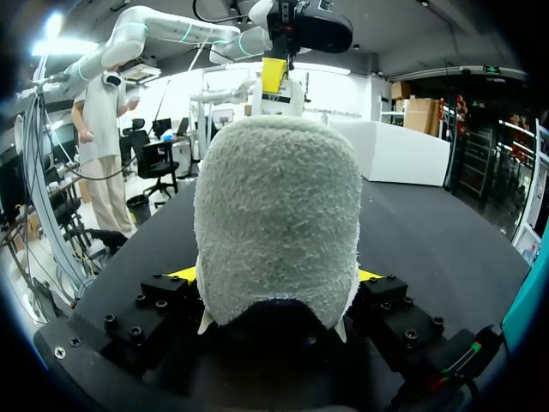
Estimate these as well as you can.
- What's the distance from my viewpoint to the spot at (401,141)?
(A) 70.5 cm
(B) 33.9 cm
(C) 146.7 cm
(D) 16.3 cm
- (B)
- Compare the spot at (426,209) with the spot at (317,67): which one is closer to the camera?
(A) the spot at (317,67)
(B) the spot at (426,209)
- (B)
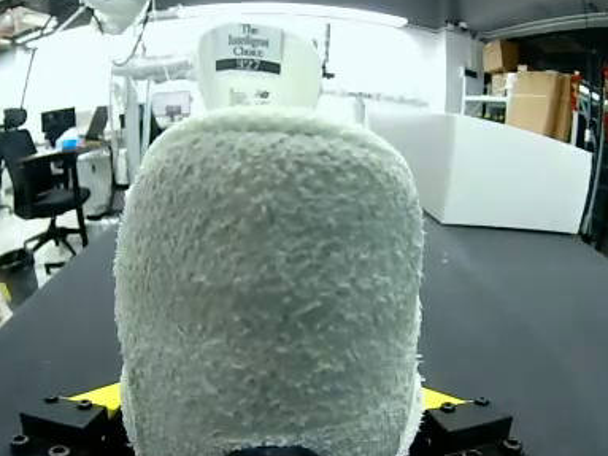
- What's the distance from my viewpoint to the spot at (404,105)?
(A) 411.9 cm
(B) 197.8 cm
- (A)
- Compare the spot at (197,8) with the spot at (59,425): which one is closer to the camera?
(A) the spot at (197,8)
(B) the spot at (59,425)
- (B)
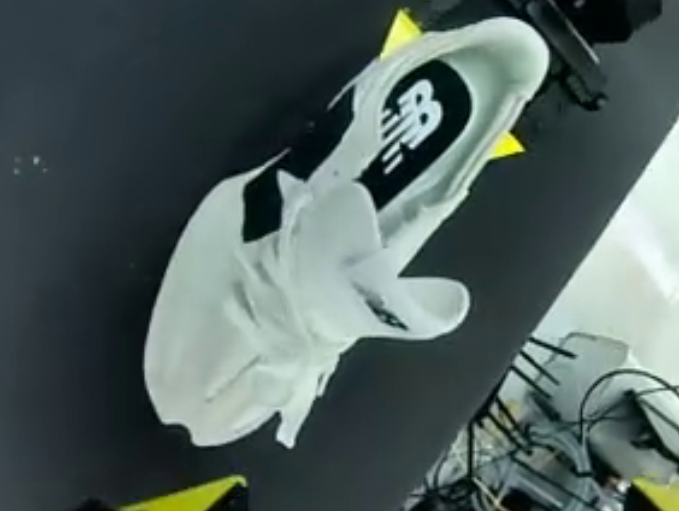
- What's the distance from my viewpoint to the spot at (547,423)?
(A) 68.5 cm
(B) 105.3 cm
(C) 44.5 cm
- (B)
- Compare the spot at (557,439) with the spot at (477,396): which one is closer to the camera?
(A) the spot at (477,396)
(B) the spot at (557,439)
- (A)
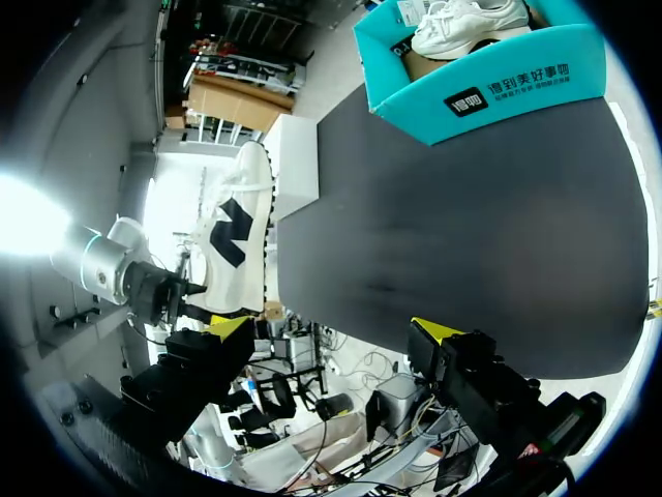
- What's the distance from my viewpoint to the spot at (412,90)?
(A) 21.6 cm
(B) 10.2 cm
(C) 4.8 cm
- (A)
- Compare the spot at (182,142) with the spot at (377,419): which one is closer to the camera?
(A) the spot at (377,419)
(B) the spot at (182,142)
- (A)
